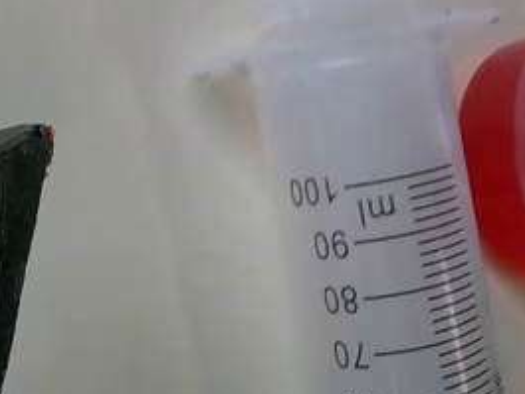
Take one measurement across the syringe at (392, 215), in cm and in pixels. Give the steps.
Real span ~ 3.7 cm
Endpoints: (282, 233), (468, 203)
Apparent span = sqrt((468 - 282)**2 + (233 - 203)**2) = 188 px
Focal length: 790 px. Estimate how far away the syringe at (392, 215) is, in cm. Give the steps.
Depth = focal length * real span / apparent span = 790 * 3.7 / 188 = 15.5 cm
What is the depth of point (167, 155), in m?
0.155
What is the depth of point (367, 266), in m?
0.147
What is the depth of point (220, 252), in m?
0.158
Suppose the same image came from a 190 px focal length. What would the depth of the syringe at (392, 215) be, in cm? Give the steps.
Depth = focal length * real span / apparent span = 190 * 3.7 / 188 = 3.7 cm
